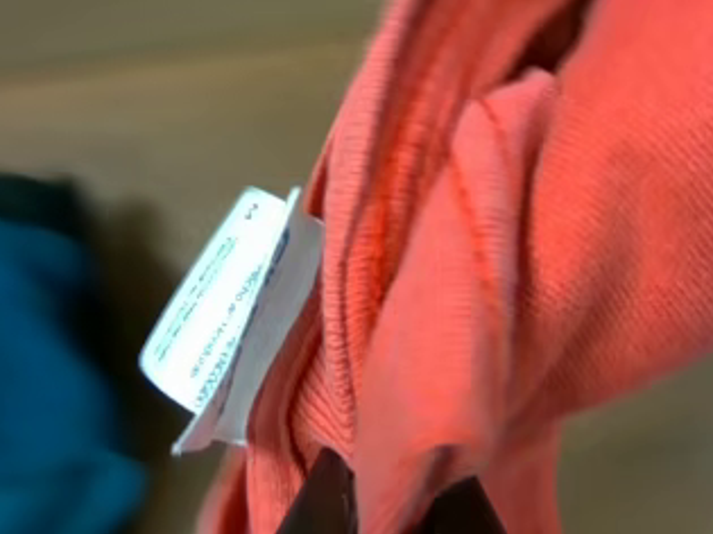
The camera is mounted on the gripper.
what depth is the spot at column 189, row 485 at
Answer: 38.1 centimetres
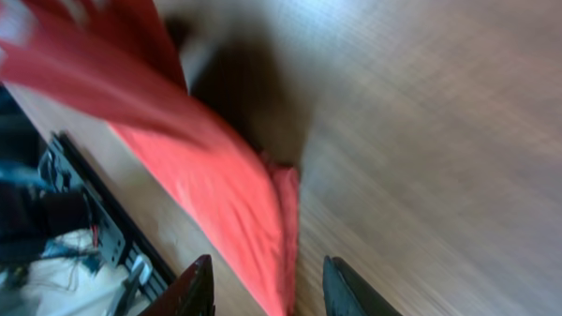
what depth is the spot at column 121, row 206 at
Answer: 44.2 centimetres
